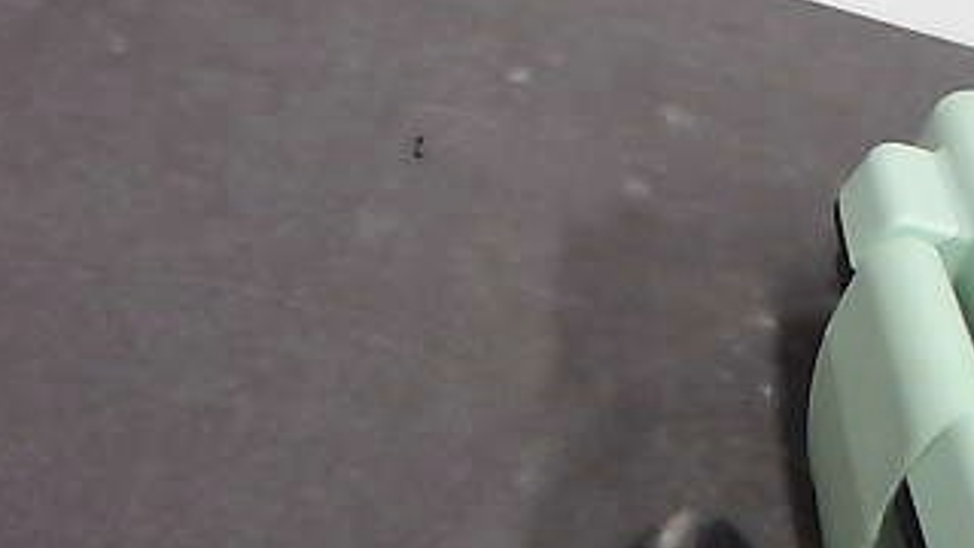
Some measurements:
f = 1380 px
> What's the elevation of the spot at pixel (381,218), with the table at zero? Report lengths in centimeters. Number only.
0.0
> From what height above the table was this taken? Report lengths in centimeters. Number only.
21.9
